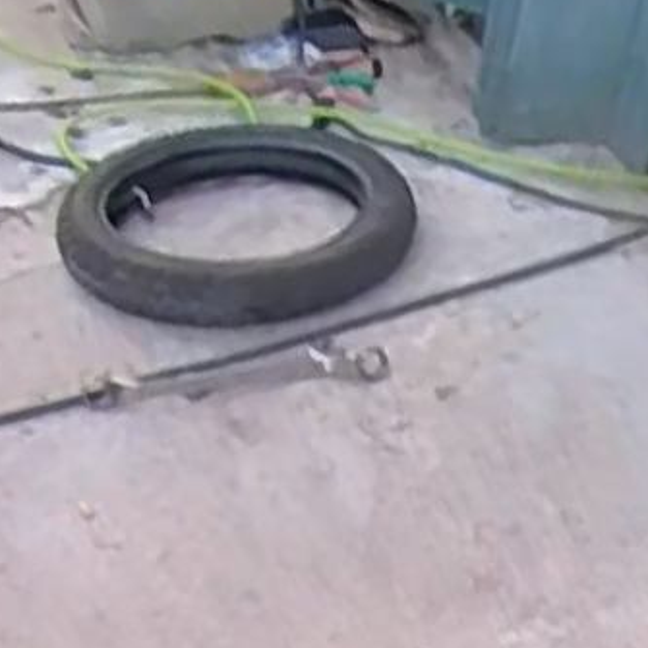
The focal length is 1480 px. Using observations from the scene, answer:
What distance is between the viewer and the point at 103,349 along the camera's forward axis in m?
1.302

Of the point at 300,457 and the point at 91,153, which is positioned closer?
the point at 300,457

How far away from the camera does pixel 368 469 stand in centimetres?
116.0

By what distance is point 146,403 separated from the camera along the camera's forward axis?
1.222m

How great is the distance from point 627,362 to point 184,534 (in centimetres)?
41.9

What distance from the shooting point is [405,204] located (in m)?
1.412

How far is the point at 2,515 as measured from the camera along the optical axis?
1087 mm

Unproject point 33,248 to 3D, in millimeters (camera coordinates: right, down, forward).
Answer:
(-275, -71, 1410)

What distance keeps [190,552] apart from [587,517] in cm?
29.6

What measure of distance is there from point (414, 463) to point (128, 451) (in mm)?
228

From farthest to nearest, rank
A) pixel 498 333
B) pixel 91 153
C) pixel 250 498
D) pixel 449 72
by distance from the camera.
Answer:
pixel 449 72 > pixel 91 153 > pixel 498 333 > pixel 250 498

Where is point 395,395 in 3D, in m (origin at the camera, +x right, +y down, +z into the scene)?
(0.060, 0.060, 1.246)

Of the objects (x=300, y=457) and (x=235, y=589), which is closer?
(x=235, y=589)

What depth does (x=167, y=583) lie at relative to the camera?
1.029m

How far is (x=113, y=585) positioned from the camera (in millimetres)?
1025

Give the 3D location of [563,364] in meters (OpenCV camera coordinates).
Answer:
(0.203, 0.035, 1.256)

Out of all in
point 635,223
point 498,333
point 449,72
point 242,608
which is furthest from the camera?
point 449,72

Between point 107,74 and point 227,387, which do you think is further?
point 107,74

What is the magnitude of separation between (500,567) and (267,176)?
59.5 centimetres

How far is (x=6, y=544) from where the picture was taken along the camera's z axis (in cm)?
105.9

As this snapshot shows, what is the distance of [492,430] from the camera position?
1.195 m

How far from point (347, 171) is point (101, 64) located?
47.8 cm

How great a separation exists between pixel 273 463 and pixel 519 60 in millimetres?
623
